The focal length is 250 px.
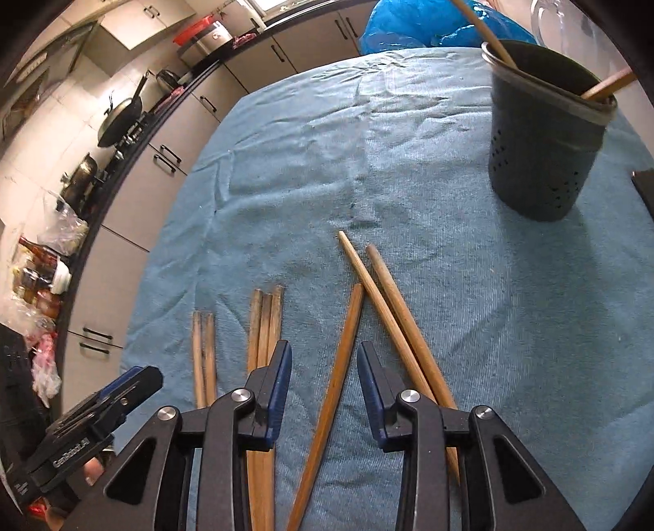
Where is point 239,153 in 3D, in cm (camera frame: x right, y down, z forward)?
(-11.3, -17.6, 29.5)

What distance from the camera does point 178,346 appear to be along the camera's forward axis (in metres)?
0.21

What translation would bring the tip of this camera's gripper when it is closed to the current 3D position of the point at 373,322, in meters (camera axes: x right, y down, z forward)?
(0.030, -0.013, 0.018)

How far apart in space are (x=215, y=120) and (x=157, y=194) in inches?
21.38

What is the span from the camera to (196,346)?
0.645 ft

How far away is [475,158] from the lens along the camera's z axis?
6.01 inches

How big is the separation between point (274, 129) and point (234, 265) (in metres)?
0.20

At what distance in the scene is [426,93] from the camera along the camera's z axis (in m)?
0.20

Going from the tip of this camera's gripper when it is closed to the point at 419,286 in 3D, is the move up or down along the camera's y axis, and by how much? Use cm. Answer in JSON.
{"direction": "up", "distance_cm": 3.4}

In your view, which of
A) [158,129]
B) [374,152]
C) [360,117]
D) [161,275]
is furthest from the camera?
[158,129]

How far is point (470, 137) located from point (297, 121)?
20.7 cm

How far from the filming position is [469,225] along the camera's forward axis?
0.462ft

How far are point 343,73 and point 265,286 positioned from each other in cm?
34.6

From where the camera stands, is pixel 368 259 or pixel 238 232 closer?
pixel 368 259

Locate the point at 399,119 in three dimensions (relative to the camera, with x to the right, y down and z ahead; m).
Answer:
(0.076, -0.159, 0.199)

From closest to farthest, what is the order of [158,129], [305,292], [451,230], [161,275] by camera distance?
[451,230]
[305,292]
[161,275]
[158,129]

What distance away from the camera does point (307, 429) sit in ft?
0.45

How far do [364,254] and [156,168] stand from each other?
1.06 metres

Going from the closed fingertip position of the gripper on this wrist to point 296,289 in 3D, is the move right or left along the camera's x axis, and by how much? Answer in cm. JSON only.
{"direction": "left", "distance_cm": 2.0}

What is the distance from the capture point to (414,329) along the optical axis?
131 millimetres

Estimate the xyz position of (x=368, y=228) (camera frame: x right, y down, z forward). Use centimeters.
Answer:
(3.2, -3.8, 17.2)

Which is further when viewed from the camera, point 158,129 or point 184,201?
point 158,129

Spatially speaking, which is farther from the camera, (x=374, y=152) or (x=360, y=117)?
(x=360, y=117)

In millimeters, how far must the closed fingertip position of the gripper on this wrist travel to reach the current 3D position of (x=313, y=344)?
30

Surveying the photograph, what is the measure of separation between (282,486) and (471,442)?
0.14 m

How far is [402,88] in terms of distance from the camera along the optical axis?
217 millimetres

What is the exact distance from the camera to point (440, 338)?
0.13 m
